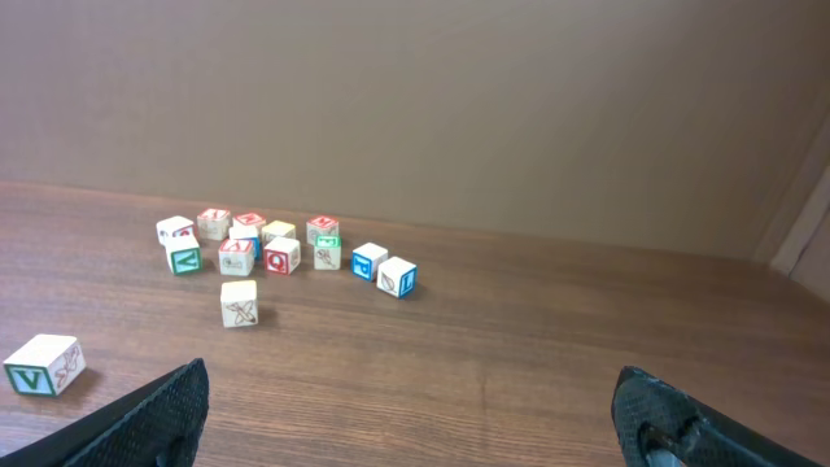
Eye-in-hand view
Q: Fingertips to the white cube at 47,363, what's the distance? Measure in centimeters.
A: I estimate 32.1 cm.
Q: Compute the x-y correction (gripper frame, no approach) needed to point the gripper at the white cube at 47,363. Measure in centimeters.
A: Move 25.2 cm left and 13.1 cm down.
